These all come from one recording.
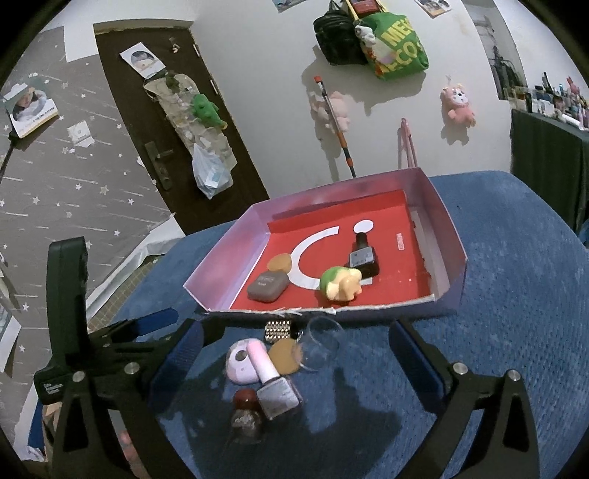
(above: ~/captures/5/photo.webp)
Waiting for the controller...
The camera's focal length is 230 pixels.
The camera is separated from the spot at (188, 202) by 101.9 centimetres.
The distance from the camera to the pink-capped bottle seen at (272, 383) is 16.9 centimetres.
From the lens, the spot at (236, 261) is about 36.9 centimetres away.
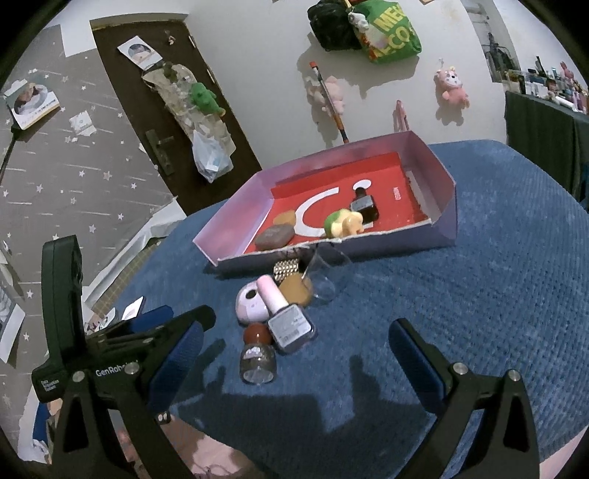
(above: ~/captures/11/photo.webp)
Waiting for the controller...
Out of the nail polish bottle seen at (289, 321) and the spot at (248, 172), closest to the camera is the nail polish bottle seen at (289, 321).
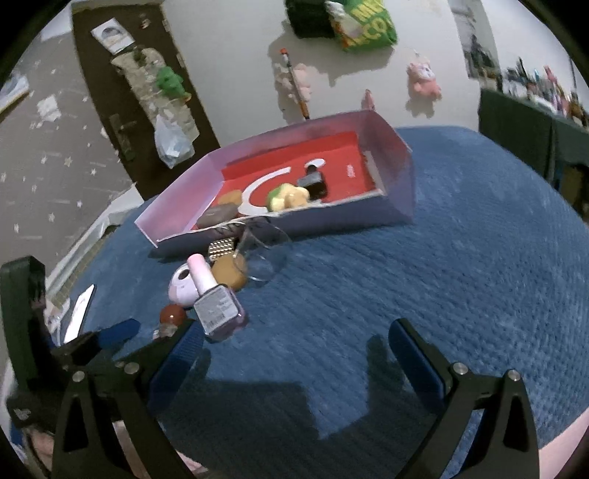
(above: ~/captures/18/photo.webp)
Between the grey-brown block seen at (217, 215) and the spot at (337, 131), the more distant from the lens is the spot at (337, 131).
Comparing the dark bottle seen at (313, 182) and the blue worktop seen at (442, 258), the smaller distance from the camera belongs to the blue worktop.
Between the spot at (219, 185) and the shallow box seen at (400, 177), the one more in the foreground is the shallow box seen at (400, 177).
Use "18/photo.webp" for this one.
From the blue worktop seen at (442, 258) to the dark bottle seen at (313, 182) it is 15.8 centimetres.
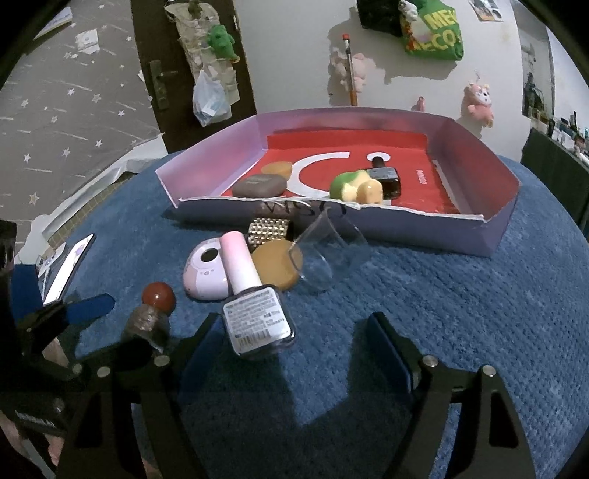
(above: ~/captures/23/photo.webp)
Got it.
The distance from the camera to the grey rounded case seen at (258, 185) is 21.6 centimetres.
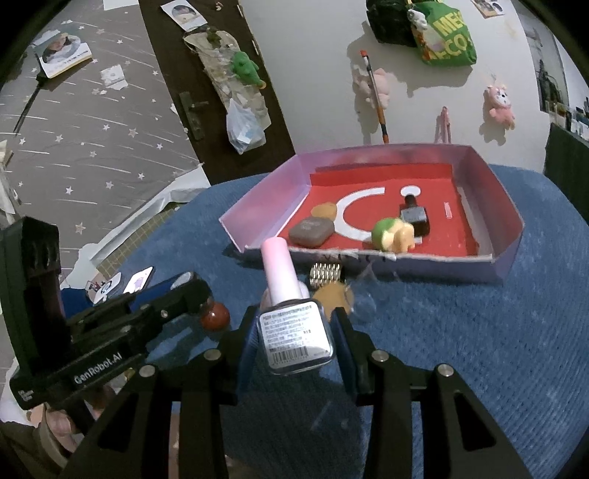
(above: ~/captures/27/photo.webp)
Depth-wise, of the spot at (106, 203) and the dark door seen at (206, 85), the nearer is the spot at (106, 203).
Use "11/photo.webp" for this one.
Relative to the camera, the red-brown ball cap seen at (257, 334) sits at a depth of 18.8 centimetres.
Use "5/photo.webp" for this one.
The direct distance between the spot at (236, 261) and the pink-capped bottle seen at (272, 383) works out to 23.7 centimetres.
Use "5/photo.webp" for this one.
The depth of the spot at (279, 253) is 37.9 centimetres.
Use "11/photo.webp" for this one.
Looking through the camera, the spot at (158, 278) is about 43.5 centimetres away.
